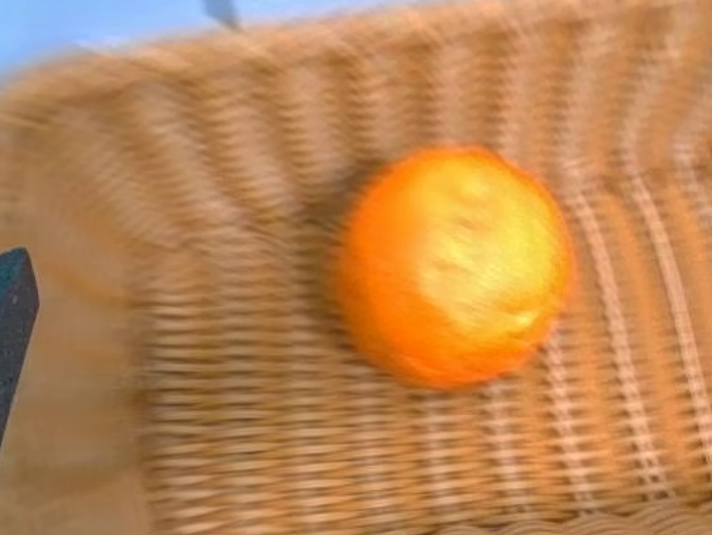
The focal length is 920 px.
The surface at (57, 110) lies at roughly 28.8 centimetres from the camera.
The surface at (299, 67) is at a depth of 29.9 centimetres.
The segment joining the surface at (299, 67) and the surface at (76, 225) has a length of 9.2 centimetres.
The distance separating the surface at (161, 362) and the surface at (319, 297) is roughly 6.4 centimetres.
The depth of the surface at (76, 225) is 30.8 centimetres.
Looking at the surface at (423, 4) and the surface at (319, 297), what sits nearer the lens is the surface at (423, 4).
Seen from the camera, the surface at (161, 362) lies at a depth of 33.4 centimetres.
